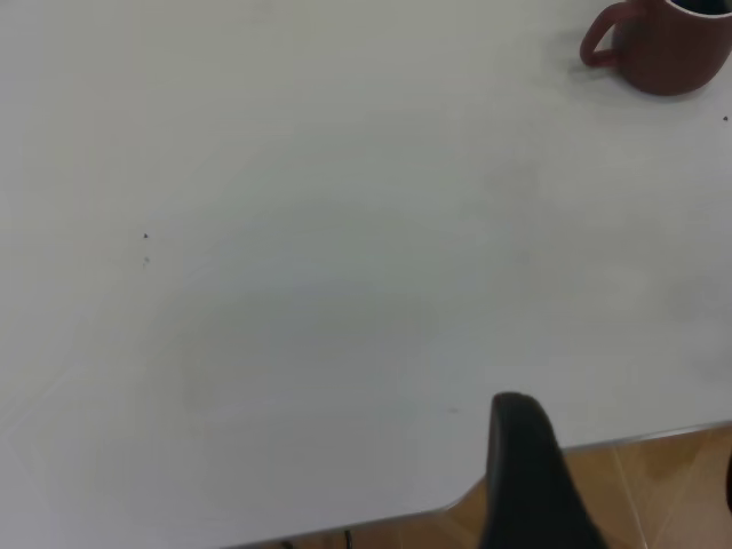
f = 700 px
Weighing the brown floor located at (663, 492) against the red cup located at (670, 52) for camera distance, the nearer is the red cup.
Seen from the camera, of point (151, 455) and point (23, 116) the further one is point (23, 116).
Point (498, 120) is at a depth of 58.5 centimetres.
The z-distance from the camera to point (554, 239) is 53.6 centimetres.
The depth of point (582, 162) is 56.7 centimetres.
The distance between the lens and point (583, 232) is 53.9 centimetres.
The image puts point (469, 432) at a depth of 47.2 centimetres.
